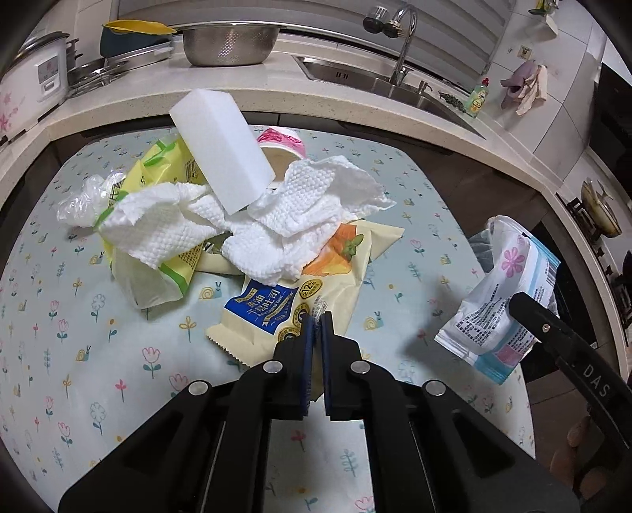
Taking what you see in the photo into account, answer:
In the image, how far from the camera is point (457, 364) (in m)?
0.186

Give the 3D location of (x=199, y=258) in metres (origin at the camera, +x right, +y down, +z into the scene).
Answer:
(-0.093, 0.002, 0.177)

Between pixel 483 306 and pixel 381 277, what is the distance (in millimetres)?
102

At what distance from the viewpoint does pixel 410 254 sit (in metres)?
0.256

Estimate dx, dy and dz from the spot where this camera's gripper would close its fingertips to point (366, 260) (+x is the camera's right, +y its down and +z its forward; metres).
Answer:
(0.030, -0.032, 0.016)

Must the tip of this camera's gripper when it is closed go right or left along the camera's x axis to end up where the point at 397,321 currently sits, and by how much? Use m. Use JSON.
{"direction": "right", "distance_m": 0.071}

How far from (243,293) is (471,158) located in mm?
632

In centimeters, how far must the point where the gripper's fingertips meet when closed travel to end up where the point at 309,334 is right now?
3.0

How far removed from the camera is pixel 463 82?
82.6 cm

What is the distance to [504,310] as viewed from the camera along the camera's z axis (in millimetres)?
131

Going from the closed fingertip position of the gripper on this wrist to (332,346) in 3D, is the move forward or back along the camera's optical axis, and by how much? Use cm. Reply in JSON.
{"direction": "back", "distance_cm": 4.0}

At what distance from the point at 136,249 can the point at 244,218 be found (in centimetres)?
8.1

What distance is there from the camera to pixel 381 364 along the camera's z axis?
0.577 ft

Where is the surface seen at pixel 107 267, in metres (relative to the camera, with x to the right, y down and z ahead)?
(-0.198, 0.010, 0.167)

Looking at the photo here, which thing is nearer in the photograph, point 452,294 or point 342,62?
point 452,294

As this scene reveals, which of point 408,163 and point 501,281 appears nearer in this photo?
point 501,281

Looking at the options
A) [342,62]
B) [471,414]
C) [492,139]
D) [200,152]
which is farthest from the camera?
[342,62]

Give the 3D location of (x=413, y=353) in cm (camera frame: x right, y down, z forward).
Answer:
(8.3, 8.4, 18.6)

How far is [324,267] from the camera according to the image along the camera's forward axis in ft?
0.491

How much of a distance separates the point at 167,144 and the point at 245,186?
0.075 m

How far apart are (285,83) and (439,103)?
70.0cm

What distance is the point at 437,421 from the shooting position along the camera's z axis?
50 millimetres

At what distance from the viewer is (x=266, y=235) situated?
166 millimetres

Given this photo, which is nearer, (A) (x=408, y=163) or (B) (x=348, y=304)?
(B) (x=348, y=304)

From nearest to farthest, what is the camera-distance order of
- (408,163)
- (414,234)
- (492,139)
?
1. (414,234)
2. (408,163)
3. (492,139)

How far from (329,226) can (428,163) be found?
477 mm

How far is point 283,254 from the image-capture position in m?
0.158
